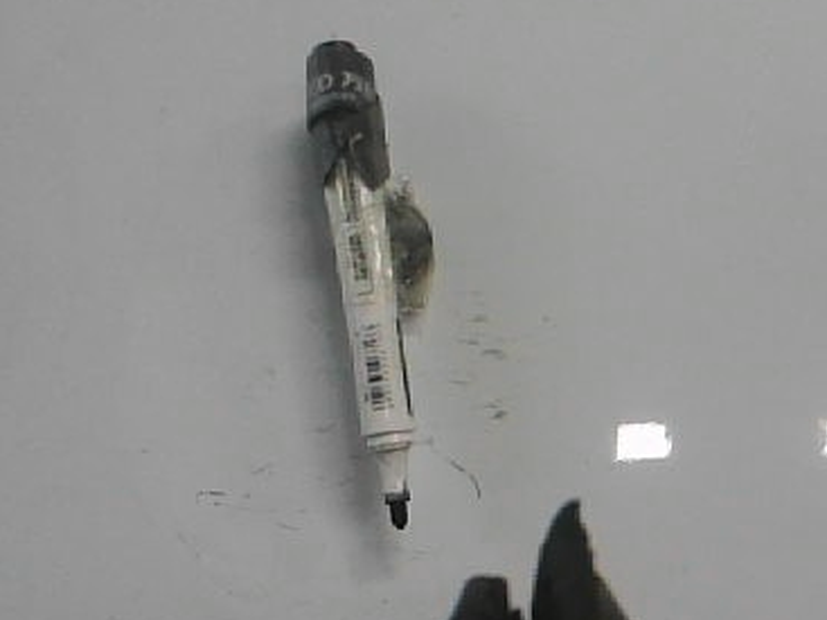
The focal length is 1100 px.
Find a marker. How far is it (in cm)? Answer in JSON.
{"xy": [386, 267], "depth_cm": 31.0}
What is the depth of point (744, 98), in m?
0.340
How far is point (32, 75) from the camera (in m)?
0.340
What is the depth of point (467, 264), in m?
0.335
